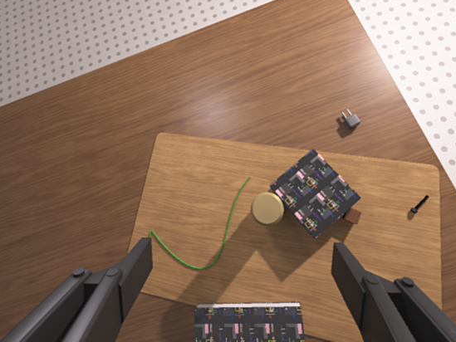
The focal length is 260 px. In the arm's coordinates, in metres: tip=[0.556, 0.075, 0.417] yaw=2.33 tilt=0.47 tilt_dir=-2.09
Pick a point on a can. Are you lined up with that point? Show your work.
Can: at (267, 208)
Going straight down, the gripper lands at: (271, 224)
Offset right in the image ~ -0.001 m
Offset up in the image ~ 0.030 m
Image right, in the arm's axes = (cos(yaw), sin(yaw)) = (cos(2.33), sin(2.33)) = (-0.688, 0.725)
Image up, in the arm's axes = (-sin(yaw), cos(yaw)) = (-0.725, -0.688)
Move = offset right * image right + offset up * image up = -0.001 * (-0.688, 0.725) + 0.030 * (-0.725, -0.688) = (-0.021, -0.021) m
Goal = tip + move = (0.556, 0.075) + (-0.021, -0.021) = (0.535, 0.054) m
Length of the move = sqrt((-0.021)**2 + (-0.021)**2) = 0.030 m
Lined up (within 0.02 m)? 0.030 >= 0.02, so no
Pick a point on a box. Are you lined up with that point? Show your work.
Box: at (314, 192)
Going straight down, the gripper lands at: (271, 224)
Offset right in the image ~ 0.083 m
Offset up in the image ~ 0.060 m
Image right, in the arm's axes = (cos(yaw), sin(yaw)) = (cos(2.33), sin(2.33)) = (-0.688, 0.725)
Image up, in the arm's axes = (-sin(yaw), cos(yaw)) = (-0.725, -0.688)
Move = offset right * image right + offset up * image up = 0.083 * (-0.688, 0.725) + 0.060 * (-0.725, -0.688) = (-0.101, 0.019) m
Goal = tip + move = (0.556, 0.075) + (-0.101, 0.019) = (0.455, 0.094) m
Length of the move = sqrt((-0.101)**2 + 0.019**2) = 0.103 m
Lined up (within 0.02 m)? 0.103 >= 0.02, so no
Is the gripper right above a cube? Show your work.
Cube: at (351, 216)
Going straight down, the gripper lands at: (271, 224)
Offset right in the image ~ 0.152 m
Offset up in the image ~ 0.020 m
Image right, in the arm's axes = (cos(yaw), sin(yaw)) = (cos(2.33), sin(2.33)) = (-0.688, 0.725)
Image up, in the arm's axes = (-sin(yaw), cos(yaw)) = (-0.725, -0.688)
Move = offset right * image right + offset up * image up = 0.152 * (-0.688, 0.725) + 0.020 * (-0.725, -0.688) = (-0.119, 0.096) m
Goal = tip + move = (0.556, 0.075) + (-0.119, 0.096) = (0.437, 0.171) m
Length of the move = sqrt((-0.119)**2 + 0.096**2) = 0.153 m
Lined up (within 0.02 m)? 0.153 >= 0.02, so no
